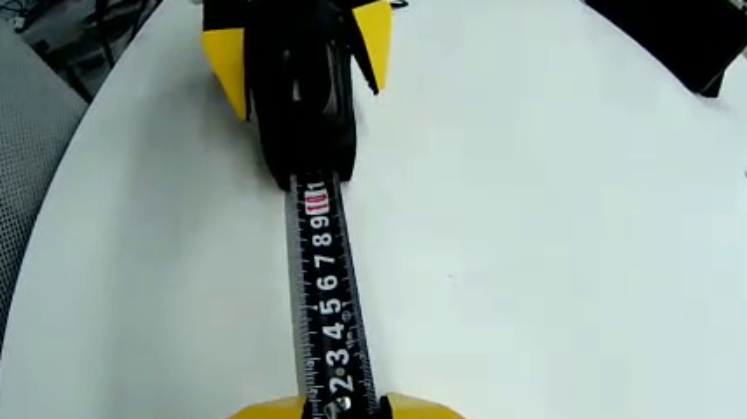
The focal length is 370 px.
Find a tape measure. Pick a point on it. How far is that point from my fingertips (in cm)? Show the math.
Where the fingertips would meet: at (346, 393), depth ≈ 12.5 cm
Tape measure: at (342, 398), depth ≈ 11.7 cm
Ahead = object depth - fingertip depth = 11.7 - 12.5 = -0.8 cm
Right of the fingertips ≈ -0.2 cm
Down from the fingertips ≈ -0.2 cm
Distance = sqrt(ahead^2 + right^2 + down^2) = sqrt((-0.8)^2 + (-0.2)^2 + (-0.2)^2) = 0.8 cm
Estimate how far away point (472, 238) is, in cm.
16.2
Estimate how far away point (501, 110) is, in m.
0.213
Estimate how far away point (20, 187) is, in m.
0.200
